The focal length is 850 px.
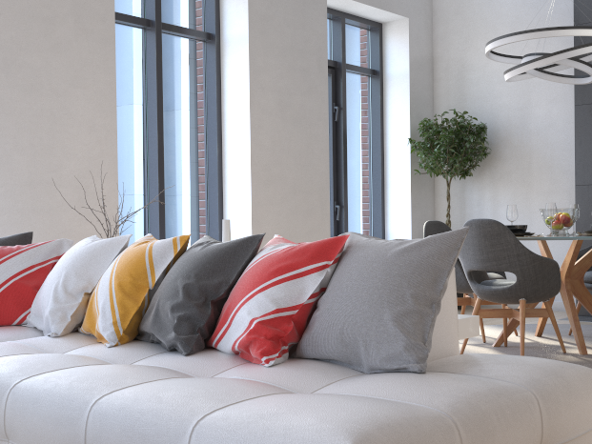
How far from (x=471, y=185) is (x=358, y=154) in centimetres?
122

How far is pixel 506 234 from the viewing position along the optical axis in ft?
16.6

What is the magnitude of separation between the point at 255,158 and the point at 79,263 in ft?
12.0

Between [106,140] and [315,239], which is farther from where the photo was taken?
[315,239]

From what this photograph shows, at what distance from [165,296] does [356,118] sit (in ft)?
19.8

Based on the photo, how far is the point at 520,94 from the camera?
836 centimetres

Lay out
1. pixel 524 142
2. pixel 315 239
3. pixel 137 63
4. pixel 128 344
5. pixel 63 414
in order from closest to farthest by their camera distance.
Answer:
pixel 63 414 → pixel 128 344 → pixel 137 63 → pixel 315 239 → pixel 524 142

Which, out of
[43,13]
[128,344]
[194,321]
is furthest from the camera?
[43,13]

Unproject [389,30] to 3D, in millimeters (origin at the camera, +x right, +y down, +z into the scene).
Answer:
(986, -2011, 8903)

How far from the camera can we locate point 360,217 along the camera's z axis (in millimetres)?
8857

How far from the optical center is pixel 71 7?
584 centimetres

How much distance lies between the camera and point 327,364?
8.44 feet

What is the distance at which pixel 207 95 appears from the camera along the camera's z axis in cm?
731

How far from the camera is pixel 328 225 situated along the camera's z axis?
7752 millimetres

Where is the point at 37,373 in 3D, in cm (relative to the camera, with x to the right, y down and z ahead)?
(-79, 47, 265)

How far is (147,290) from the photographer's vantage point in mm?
3203

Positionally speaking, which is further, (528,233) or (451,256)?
(528,233)

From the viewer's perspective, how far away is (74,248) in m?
3.65

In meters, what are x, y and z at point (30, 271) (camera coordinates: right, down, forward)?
(-1.19, 0.22, 3.90)

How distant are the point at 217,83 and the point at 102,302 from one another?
4.27 m

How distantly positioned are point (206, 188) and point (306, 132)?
40.4 inches

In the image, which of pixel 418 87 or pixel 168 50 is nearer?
pixel 168 50

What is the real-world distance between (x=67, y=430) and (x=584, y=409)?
1484mm
